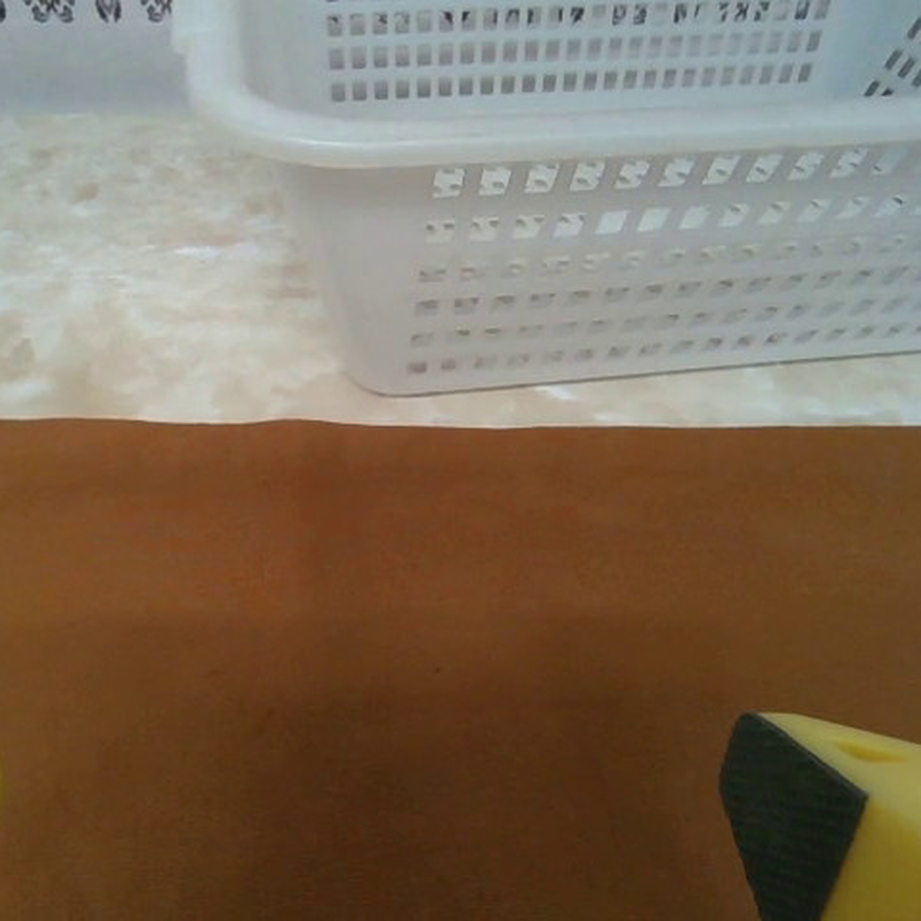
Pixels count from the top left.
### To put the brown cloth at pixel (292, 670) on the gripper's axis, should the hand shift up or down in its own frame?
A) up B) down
B

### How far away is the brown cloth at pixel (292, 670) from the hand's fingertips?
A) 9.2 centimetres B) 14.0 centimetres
A

